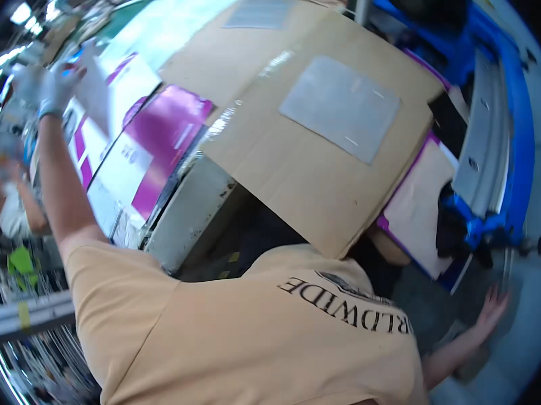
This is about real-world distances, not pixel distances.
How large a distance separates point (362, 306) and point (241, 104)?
426 mm

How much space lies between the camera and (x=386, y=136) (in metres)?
0.366

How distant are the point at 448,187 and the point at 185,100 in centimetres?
56.7

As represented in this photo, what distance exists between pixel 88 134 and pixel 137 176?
410mm

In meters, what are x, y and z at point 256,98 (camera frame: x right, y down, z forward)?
(-0.028, -0.225, 0.408)

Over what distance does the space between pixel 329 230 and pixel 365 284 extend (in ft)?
0.402

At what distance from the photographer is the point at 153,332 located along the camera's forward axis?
11.8cm

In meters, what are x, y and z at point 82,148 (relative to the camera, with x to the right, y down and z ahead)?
(-0.740, -0.220, 0.549)

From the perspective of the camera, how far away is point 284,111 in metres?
0.399

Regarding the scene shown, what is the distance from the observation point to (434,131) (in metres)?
0.349

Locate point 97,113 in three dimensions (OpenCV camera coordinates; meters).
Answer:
(-0.670, -0.355, 0.544)

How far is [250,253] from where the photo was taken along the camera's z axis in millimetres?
634

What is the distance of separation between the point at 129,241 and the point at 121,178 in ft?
0.609

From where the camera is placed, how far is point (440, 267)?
337 mm

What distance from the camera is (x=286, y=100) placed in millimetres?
398

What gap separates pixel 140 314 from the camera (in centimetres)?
12.9

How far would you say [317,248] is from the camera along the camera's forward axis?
15.00 inches
